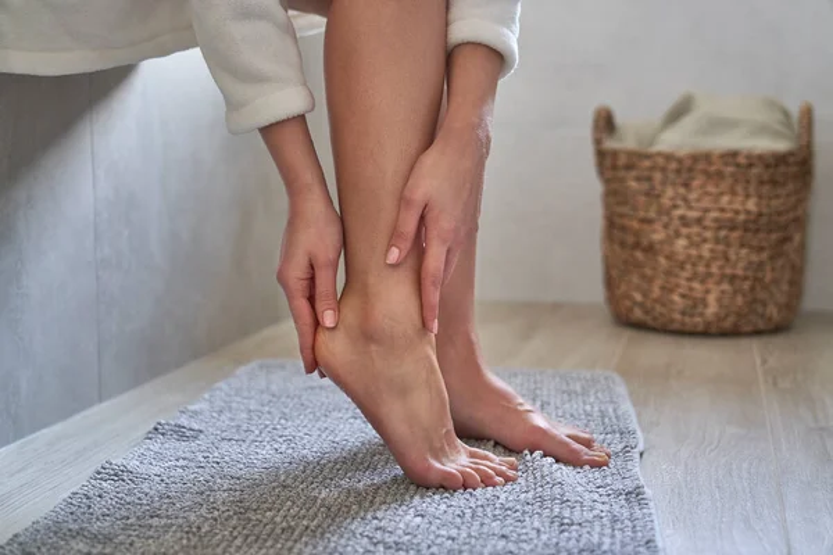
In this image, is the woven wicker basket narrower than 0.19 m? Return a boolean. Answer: false
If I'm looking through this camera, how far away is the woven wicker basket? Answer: approx. 2.60 m
